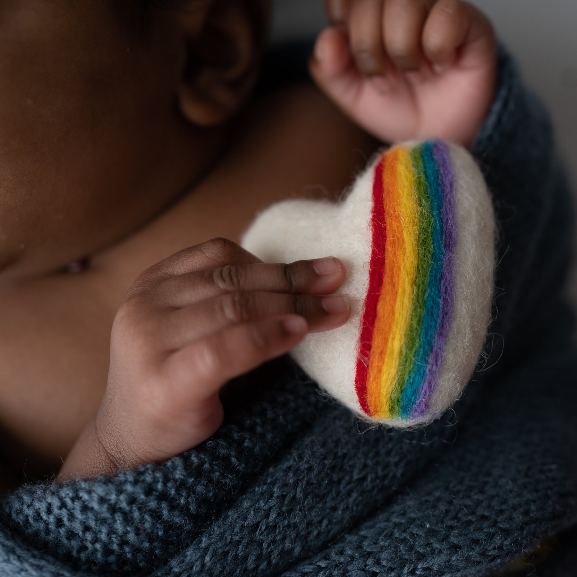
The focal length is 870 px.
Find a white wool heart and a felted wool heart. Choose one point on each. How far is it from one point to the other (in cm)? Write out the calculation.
White wool heart: pixel (355, 252), depth ≈ 18.3 cm
Felted wool heart: pixel (395, 278), depth ≈ 17.6 cm
Difference across the image ≈ 1.0 cm
Depth difference = 18.3 - 17.6 = 0.7 cm
Straight-line distance = sqrt(difference across the image^2 + depth difference^2) = sqrt(1.0^2 + 0.7^2) = 1.2 cm
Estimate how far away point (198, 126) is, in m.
0.244
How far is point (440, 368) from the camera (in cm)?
17.6
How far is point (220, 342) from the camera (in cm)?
16.6
